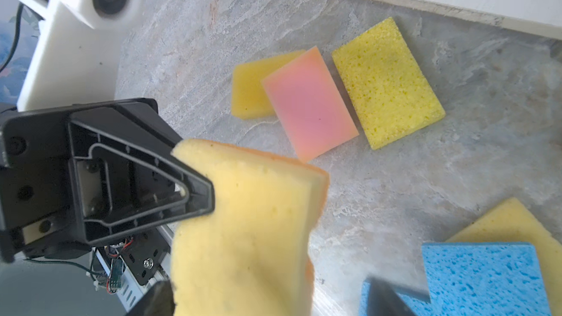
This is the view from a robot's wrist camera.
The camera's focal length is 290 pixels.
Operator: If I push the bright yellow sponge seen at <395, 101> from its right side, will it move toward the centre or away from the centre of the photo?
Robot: toward the centre
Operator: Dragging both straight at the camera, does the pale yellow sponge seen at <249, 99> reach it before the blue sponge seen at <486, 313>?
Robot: no
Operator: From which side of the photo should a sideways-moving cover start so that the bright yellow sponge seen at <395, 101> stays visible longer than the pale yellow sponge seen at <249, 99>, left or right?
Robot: left
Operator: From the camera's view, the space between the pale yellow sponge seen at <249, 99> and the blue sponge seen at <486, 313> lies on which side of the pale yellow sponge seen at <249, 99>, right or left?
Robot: right
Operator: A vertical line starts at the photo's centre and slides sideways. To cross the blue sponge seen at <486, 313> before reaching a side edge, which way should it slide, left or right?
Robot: right
